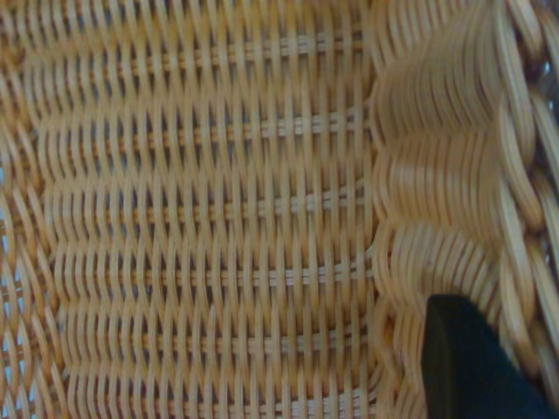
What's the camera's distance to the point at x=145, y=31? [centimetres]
19.8 centimetres
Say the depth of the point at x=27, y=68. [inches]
8.3 inches
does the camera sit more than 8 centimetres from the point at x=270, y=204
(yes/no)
yes
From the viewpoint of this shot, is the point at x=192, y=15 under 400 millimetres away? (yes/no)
yes
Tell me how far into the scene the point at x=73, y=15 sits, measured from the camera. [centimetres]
20.0 centimetres
